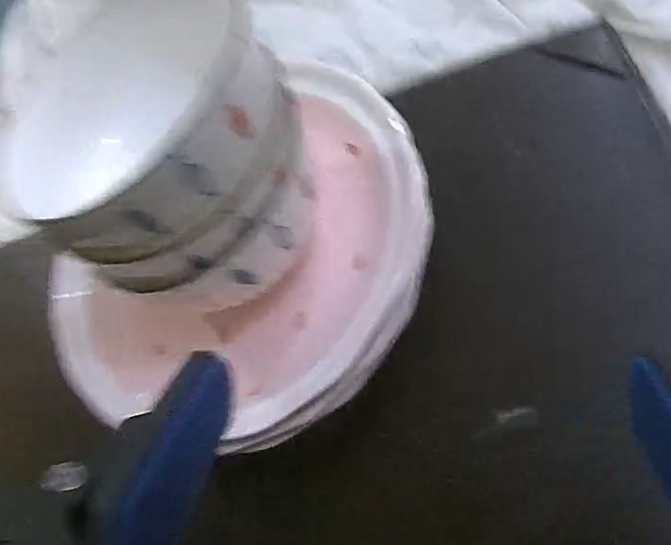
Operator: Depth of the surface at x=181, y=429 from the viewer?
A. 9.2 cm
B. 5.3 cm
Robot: A.
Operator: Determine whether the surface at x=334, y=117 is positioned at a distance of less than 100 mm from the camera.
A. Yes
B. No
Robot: B.
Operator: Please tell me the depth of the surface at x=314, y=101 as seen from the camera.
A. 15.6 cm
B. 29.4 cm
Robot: B.
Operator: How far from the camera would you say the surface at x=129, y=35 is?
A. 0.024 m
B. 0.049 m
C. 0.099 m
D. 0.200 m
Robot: D.
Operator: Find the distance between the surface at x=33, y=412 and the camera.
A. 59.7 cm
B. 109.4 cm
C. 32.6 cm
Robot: C.
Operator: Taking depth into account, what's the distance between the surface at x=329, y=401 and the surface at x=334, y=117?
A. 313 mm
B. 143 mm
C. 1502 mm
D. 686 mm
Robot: B.
